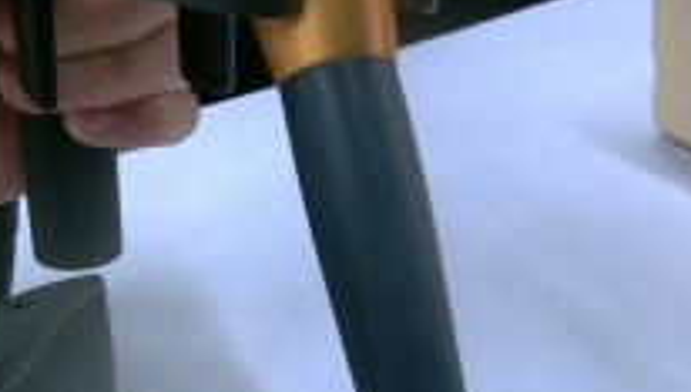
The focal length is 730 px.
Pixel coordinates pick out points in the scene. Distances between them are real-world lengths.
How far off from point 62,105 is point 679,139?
0.276 meters

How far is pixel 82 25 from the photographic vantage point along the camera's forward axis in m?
0.165

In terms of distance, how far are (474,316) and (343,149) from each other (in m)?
0.183

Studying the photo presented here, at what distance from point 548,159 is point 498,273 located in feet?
0.309

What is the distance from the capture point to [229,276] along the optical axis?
12.89 inches

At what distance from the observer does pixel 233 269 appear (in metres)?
0.332

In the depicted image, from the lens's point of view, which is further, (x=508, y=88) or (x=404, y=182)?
(x=508, y=88)

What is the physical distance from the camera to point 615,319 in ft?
0.815

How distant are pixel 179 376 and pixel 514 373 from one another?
125mm

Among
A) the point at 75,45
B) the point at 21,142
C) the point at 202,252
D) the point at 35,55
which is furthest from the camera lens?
the point at 202,252

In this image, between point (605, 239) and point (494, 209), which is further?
point (494, 209)

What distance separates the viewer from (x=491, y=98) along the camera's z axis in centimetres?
43.7

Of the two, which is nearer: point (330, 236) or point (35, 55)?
point (330, 236)

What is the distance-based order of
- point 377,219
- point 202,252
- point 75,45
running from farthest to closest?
point 202,252
point 75,45
point 377,219

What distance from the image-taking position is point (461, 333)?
261mm

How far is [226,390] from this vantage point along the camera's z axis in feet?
0.860

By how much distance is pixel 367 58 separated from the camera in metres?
0.099

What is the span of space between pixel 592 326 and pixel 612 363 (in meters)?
0.020

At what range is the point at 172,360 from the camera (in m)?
0.284

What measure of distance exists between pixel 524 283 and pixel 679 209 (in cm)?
7.9

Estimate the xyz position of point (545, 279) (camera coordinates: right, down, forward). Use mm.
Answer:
(78, 33, 277)

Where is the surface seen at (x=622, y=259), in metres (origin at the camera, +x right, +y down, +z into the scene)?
(0.108, 0.025, 0.277)

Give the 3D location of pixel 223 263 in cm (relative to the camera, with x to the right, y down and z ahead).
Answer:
(-5.5, 3.1, 33.8)
